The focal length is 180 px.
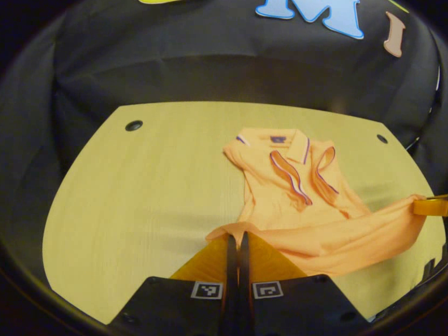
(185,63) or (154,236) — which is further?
(185,63)

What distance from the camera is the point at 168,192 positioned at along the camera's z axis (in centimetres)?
31.9

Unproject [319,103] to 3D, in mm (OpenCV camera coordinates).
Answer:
(367, -282, 546)

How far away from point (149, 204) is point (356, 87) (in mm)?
809

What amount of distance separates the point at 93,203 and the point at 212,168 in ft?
0.944

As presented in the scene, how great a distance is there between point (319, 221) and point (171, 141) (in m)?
0.398

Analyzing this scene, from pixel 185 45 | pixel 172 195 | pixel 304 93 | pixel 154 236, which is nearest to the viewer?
pixel 154 236

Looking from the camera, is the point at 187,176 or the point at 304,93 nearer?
the point at 187,176

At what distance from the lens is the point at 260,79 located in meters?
0.499

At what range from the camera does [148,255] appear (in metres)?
0.230

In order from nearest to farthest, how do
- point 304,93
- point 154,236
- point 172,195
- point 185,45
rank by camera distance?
point 154,236 < point 172,195 < point 185,45 < point 304,93

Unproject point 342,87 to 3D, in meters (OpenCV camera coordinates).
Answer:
(0.450, -0.348, 0.476)

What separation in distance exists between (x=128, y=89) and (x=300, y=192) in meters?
0.695

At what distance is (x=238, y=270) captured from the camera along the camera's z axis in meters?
0.089

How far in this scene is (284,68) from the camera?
0.455m

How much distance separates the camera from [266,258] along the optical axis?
0.330 ft

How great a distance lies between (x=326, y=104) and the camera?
547 mm

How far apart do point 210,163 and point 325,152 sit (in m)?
0.259

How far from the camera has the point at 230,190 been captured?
1.062 ft

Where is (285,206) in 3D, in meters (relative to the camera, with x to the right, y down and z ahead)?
(0.107, 0.079, 0.281)

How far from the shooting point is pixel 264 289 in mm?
62

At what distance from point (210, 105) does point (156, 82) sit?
0.745 feet
